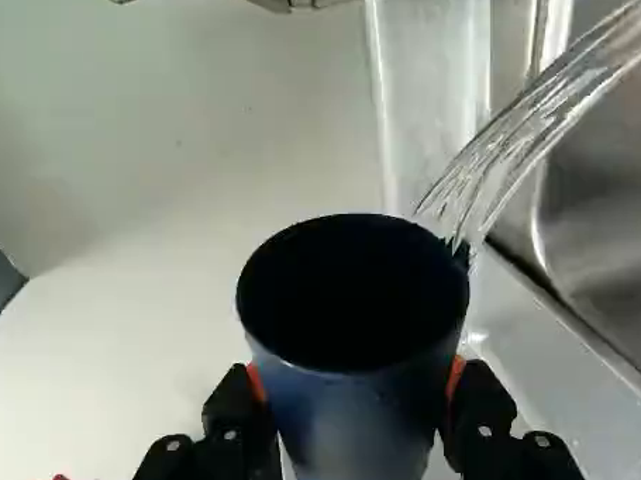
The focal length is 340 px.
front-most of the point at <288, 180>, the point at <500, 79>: point at <500, 79>
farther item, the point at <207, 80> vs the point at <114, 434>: point at <114, 434>
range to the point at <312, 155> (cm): 40.2
